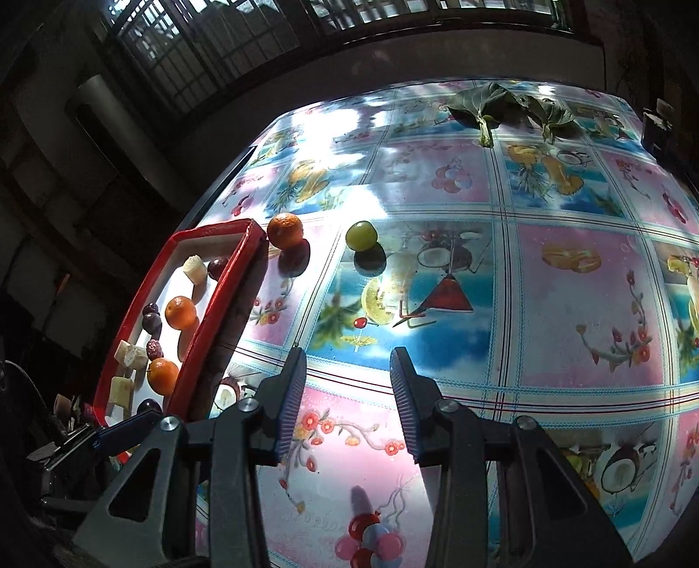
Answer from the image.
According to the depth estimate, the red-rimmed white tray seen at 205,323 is 20.9 centimetres from the camera.
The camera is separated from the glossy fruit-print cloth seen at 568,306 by 13.3 centimetres.
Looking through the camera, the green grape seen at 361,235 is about 20.9 centimetres away.
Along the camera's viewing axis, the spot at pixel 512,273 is 16.2 centimetres out.
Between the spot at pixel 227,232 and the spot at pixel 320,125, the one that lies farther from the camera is the spot at pixel 320,125.
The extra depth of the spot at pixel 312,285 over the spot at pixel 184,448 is 16.6 centimetres.
